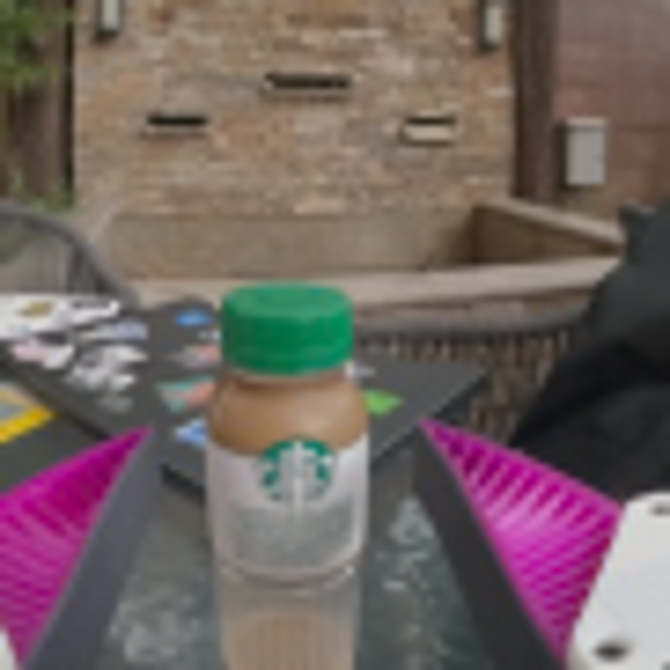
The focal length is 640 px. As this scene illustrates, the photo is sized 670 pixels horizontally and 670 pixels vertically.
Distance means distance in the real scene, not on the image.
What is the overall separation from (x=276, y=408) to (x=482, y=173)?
12.578ft

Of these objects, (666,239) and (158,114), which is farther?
(158,114)

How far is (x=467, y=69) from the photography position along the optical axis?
3530 millimetres

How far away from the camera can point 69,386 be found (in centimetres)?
47.0

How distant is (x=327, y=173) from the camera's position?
3483mm

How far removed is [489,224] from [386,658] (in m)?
3.60

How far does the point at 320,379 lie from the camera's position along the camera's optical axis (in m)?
0.20

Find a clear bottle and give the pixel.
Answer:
(290, 489)

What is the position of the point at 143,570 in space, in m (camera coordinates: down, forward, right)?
(0.126, 0.307, -0.094)

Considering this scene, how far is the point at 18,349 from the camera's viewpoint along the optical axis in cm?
52.7

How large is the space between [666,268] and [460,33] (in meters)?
3.43

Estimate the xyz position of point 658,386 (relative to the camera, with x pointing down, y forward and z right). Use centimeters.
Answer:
(5.6, 48.8, 26.7)

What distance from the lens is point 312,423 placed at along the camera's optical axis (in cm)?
19.5

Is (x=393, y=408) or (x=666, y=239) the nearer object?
(x=393, y=408)

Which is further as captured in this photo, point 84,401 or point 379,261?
point 379,261

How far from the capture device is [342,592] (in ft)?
0.71

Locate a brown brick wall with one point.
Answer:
(298, 62)

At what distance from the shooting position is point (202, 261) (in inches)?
134.84

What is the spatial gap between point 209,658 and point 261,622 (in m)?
0.06
